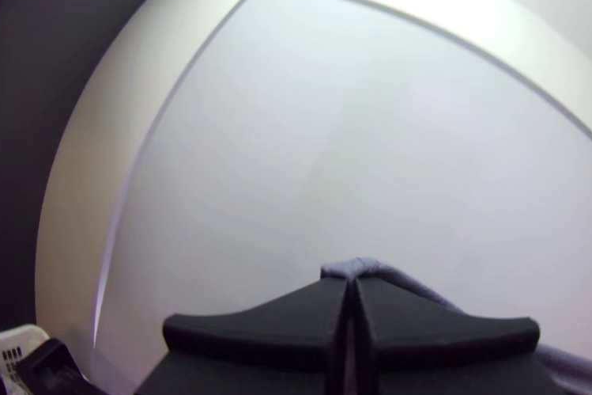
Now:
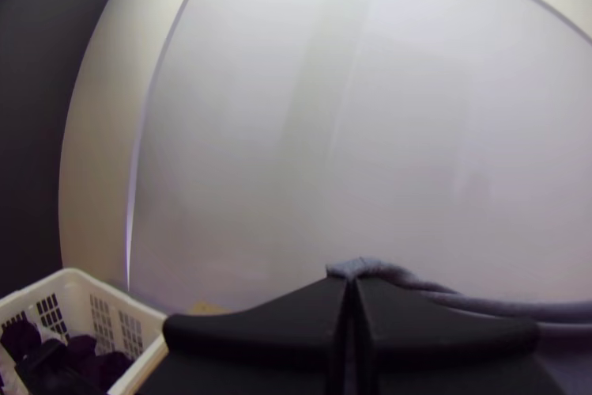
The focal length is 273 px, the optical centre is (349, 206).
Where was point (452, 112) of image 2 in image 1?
[469, 271]
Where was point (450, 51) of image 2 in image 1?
[483, 195]
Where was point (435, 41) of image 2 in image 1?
[468, 180]
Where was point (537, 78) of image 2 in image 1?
[568, 225]
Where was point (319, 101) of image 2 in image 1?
[322, 240]
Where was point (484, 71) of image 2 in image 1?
[514, 221]
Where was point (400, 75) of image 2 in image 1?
[421, 222]
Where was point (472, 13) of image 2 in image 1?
[515, 143]
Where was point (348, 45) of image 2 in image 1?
[367, 174]
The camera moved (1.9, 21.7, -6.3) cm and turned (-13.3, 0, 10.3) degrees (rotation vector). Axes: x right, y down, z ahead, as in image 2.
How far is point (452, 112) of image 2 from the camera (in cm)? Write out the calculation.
Same point in image 1: (469, 271)
Lens distortion: too large to triangulate
Depth by eye ≈ 67.7 cm
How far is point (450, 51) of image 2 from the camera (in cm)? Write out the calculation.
Same point in image 1: (483, 195)
Lens distortion: too large to triangulate
Depth by eye ≈ 65.5 cm
